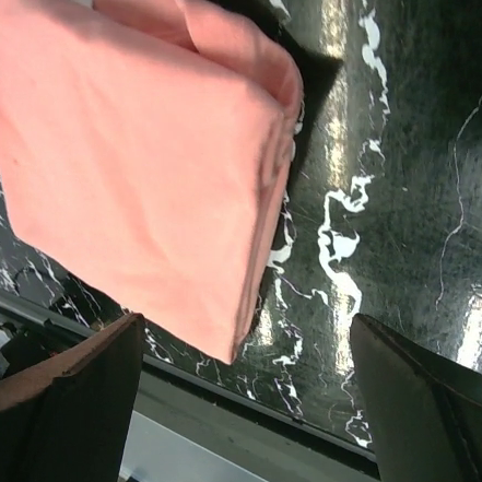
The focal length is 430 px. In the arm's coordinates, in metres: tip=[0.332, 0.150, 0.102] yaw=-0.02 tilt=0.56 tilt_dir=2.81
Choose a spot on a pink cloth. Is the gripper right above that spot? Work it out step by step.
Pink cloth: pixel (141, 117)
Going straight down, the gripper lands at: (346, 198)
Offset right in the picture: about -0.100 m
Offset up in the picture: about 0.032 m
Picture right, in the arm's axes = (cos(yaw), sin(yaw)) = (cos(-0.02), sin(-0.02)) = (1.000, -0.020)
Picture up, in the arm's axes = (-sin(yaw), cos(yaw)) = (0.020, 1.000)
Move = offset right * picture right + offset up * picture up = -0.100 * (1.000, -0.020) + 0.032 * (0.020, 1.000) = (-0.099, 0.034) m
Target = tip + move = (0.332, 0.150) + (-0.099, 0.034) = (0.233, 0.184) m
Length of the move = sqrt((-0.099)^2 + 0.034^2) = 0.105 m
Lined up (within 0.02 m)? 0.105 >= 0.02, so no
